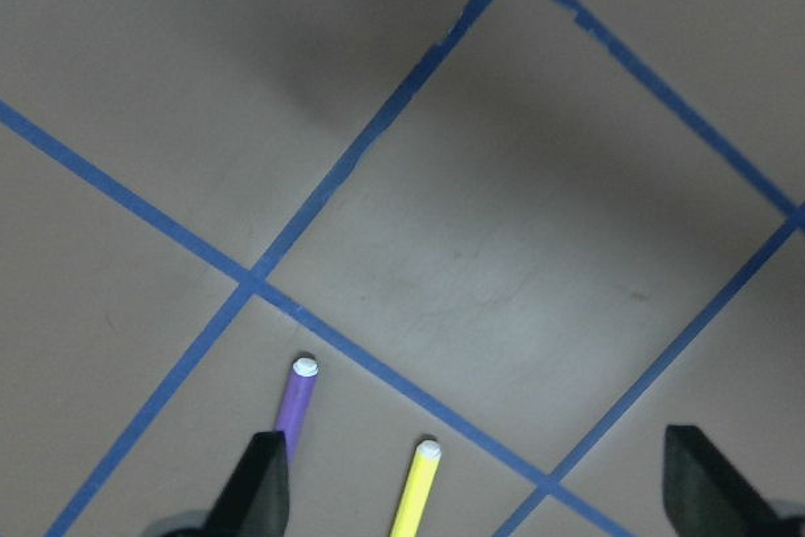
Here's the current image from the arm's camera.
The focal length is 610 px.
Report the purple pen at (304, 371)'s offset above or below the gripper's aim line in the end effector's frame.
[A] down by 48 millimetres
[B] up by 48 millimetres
A
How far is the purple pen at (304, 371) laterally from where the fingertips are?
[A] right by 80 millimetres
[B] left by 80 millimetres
B
